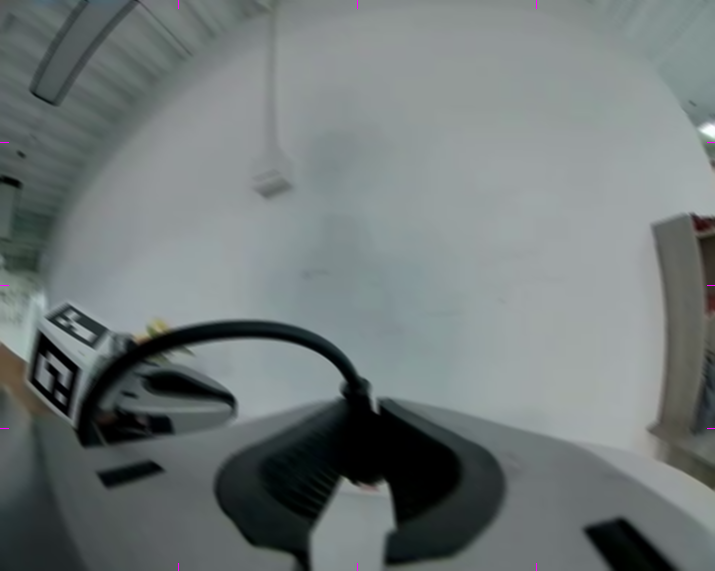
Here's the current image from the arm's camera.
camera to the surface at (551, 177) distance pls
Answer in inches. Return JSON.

{"value_in": 15.7}

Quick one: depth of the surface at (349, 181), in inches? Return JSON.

{"value_in": 19.3}

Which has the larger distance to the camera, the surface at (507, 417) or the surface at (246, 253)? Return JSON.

{"value": "surface at (246, 253)"}

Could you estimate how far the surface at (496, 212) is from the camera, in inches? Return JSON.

{"value_in": 16.7}

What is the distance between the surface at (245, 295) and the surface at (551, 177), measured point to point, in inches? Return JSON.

{"value_in": 32.3}

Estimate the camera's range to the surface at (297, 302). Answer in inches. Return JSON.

{"value_in": 19.4}

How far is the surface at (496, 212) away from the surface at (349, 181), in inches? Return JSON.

{"value_in": 13.5}

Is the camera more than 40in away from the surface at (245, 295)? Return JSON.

{"value": false}

